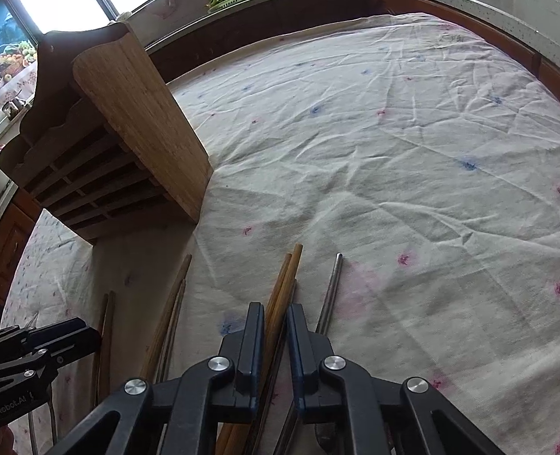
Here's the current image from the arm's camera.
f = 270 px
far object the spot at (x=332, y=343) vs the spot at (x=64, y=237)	spot at (x=64, y=237)
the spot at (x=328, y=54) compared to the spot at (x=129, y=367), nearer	spot at (x=129, y=367)
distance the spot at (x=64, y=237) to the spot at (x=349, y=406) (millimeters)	388
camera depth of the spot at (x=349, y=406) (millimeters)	59
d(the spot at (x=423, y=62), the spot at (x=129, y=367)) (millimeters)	375
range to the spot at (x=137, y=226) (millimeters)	199
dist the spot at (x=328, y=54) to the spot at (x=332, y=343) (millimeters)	334
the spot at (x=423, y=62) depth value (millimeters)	221
